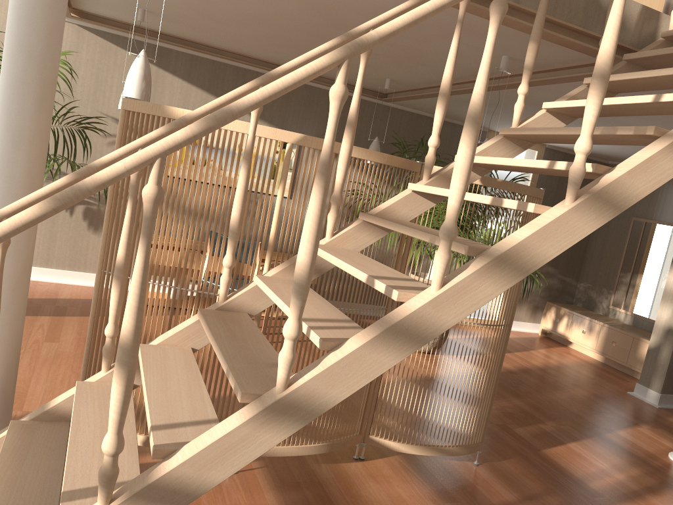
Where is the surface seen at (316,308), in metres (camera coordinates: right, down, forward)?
(-0.07, 0.20, 2.07)

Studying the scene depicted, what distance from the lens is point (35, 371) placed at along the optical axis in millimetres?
3502

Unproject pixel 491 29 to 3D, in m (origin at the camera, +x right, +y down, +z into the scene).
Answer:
(0.44, -0.63, 1.64)

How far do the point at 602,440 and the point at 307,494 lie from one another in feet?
8.46

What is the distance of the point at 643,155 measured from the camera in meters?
1.93

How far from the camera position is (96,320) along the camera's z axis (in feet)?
8.81

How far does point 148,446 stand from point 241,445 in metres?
1.33

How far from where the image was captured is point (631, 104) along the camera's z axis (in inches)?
93.5

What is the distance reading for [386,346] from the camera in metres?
1.68

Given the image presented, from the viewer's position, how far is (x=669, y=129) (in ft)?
15.6

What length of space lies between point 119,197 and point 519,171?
177 centimetres

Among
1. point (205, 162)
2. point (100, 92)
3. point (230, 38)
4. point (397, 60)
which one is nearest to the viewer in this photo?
point (397, 60)

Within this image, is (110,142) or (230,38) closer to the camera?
(230,38)

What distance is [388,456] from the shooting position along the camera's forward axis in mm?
3317

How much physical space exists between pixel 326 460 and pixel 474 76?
10.3 feet

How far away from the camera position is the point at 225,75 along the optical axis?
5755 millimetres

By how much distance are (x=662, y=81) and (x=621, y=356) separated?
4646mm

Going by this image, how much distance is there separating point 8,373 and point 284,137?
1.55 metres

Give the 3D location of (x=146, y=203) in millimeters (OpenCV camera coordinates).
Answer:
(-454, -117, 1392)

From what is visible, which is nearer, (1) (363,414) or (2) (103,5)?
(1) (363,414)

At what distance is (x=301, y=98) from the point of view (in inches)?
239

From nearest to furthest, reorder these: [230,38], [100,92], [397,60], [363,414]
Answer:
1. [363,414]
2. [397,60]
3. [230,38]
4. [100,92]
